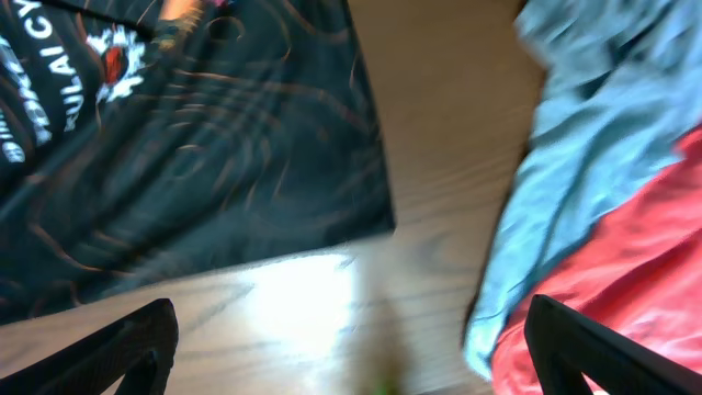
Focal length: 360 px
Poking the red garment located at (627, 280) so it moves away from the image's vertical centre line: left or right side?
Answer: Left
If you covered the left half of this photo with your hand, would most of the red garment located at (627, 280) still be visible?
Answer: Yes
